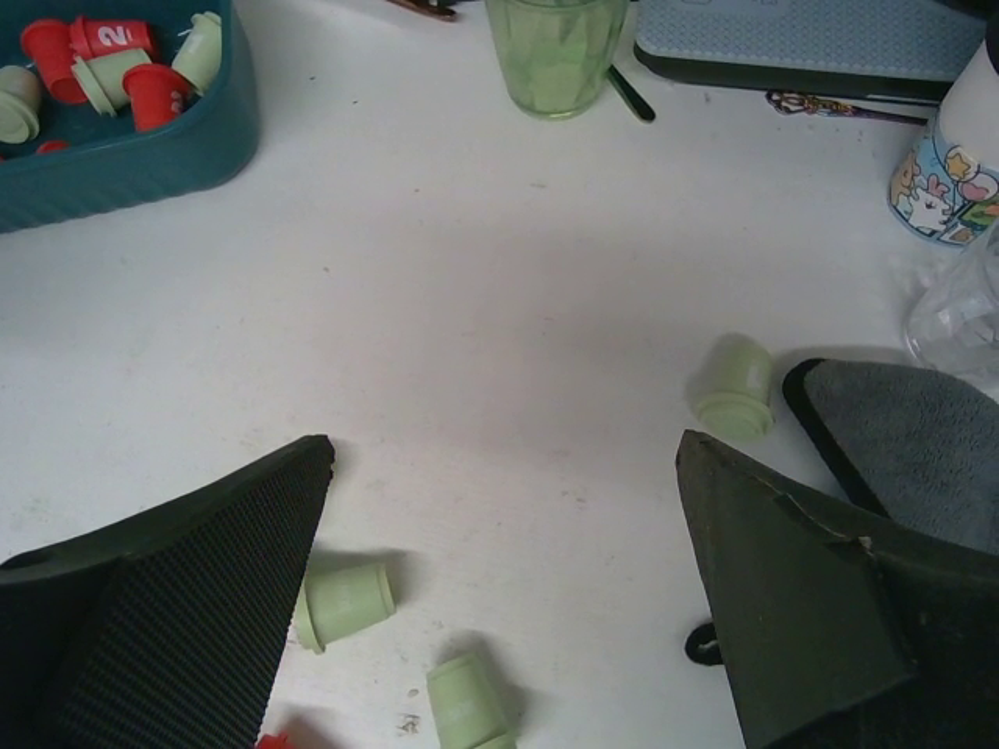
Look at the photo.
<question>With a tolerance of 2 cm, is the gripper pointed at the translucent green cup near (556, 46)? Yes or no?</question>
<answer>No</answer>
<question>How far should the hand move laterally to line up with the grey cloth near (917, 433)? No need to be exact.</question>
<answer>Right 18 cm</answer>
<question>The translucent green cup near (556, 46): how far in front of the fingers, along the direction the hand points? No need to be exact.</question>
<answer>26 cm</answer>
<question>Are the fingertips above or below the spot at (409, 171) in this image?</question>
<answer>Below</answer>
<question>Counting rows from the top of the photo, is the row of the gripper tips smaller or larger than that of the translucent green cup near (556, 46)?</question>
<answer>Larger</answer>
